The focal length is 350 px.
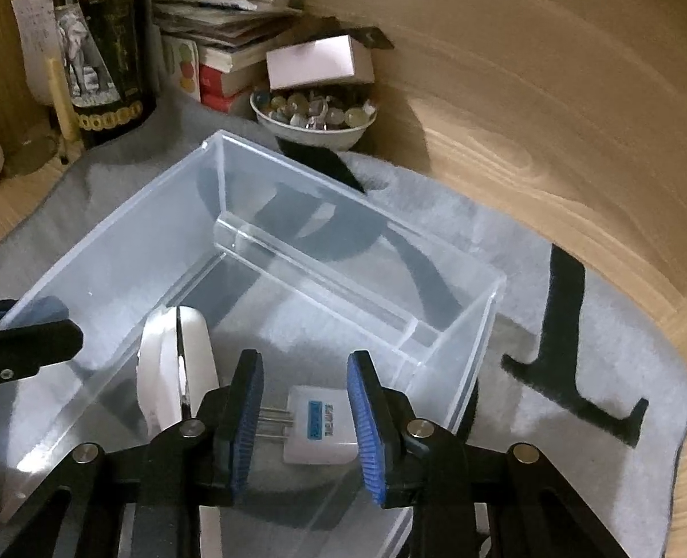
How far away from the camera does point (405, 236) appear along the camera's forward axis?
0.158 m

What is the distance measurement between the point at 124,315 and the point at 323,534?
0.151 m

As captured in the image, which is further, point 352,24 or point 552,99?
point 352,24

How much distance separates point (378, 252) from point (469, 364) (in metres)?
0.072

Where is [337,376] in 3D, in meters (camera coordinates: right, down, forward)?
(-0.003, 0.052, 0.185)

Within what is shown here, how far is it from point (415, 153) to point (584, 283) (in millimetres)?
203

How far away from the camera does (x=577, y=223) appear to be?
295mm

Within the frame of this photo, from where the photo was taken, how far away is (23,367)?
8.5 cm

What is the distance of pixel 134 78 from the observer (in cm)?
19.7

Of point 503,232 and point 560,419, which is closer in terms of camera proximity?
point 560,419

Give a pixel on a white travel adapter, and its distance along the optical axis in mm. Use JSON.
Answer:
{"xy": [316, 432], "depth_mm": 129}

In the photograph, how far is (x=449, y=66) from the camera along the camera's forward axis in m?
0.258

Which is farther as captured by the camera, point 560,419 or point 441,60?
point 441,60

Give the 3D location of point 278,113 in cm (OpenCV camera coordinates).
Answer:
(-4.8, -13.1, 25.3)

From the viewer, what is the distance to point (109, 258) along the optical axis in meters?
0.132

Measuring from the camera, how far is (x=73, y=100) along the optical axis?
18.5 centimetres

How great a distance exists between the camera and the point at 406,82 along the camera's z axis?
28.4 centimetres

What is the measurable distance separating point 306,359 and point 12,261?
224mm

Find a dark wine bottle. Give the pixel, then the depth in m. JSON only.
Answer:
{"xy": [104, 40], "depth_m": 0.157}

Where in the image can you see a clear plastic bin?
(356,216)
